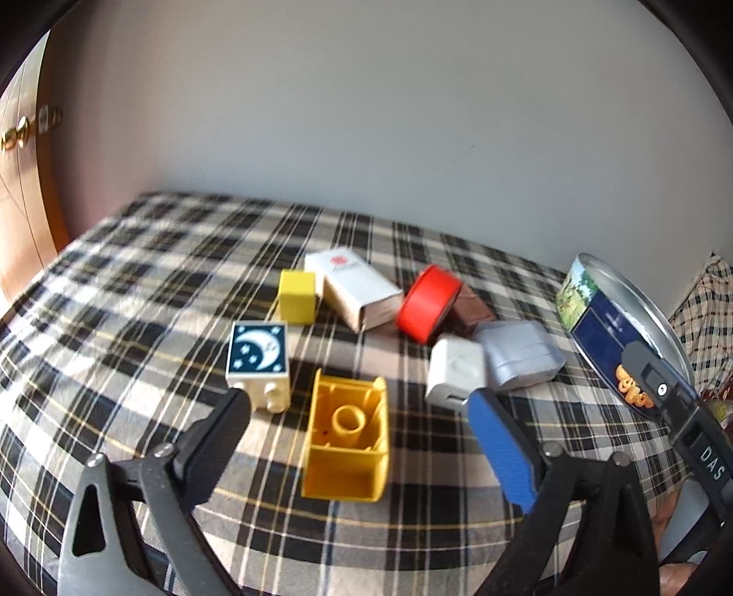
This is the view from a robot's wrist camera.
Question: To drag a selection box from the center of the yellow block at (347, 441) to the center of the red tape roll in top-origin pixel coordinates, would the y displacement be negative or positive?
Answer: negative

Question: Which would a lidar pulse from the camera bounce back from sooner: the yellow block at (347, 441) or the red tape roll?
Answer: the yellow block

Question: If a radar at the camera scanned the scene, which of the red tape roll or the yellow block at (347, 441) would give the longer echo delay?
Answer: the red tape roll

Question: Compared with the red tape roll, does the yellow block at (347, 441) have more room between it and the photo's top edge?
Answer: yes

